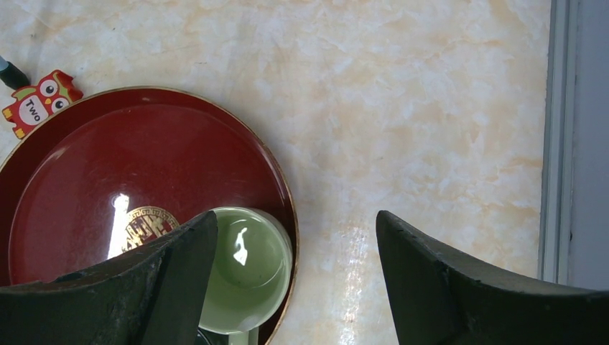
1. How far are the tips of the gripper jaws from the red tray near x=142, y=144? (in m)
About 0.240m.
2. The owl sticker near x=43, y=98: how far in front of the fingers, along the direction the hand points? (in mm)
About 177mm.
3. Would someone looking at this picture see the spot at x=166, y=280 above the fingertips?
No.
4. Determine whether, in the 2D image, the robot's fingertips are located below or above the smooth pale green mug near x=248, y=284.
Above.
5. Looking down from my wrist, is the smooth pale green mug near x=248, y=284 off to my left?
Yes.
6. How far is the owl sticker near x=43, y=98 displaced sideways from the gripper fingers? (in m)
Left: 0.258m.
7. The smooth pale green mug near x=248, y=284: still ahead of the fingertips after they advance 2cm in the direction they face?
Yes.
